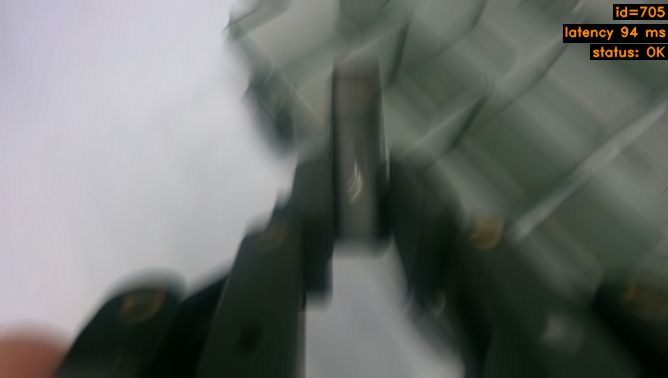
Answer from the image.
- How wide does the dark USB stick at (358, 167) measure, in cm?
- 1.5 cm
